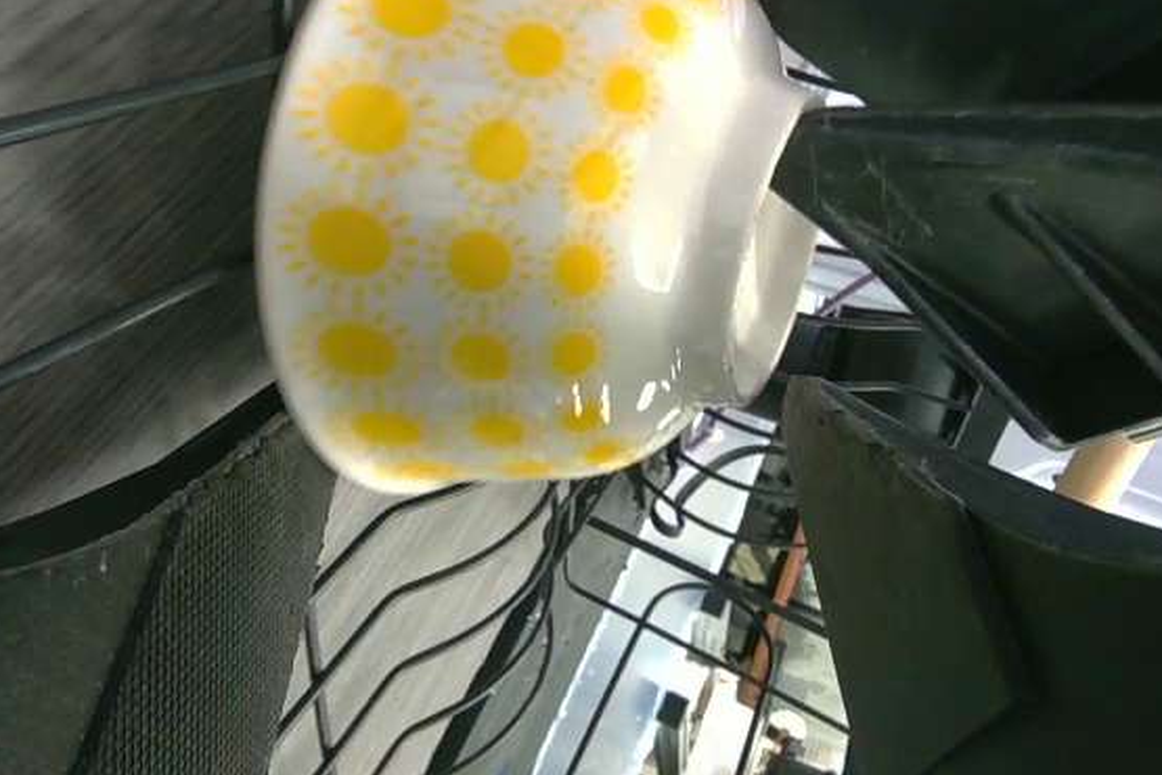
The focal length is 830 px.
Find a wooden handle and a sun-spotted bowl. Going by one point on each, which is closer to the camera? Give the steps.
Wooden handle: at (1096, 478), depth ≈ 37.4 cm
Sun-spotted bowl: at (528, 252), depth ≈ 10.2 cm
Depths: 10.2 < 37.4
Closer: sun-spotted bowl
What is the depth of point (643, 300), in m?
0.109
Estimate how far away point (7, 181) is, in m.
0.100
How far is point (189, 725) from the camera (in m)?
0.084
